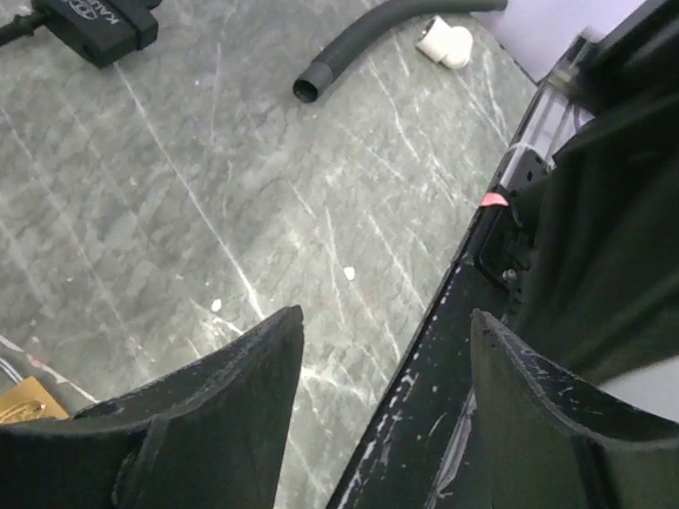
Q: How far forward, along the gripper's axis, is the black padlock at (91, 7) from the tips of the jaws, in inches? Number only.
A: 9.6
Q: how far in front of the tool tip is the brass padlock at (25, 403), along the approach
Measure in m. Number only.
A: 0.017
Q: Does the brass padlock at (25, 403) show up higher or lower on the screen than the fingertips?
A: Lower
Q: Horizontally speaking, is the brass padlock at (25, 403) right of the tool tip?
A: No
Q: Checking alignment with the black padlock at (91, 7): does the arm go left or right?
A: left
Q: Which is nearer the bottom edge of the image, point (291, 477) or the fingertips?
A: Point (291, 477)
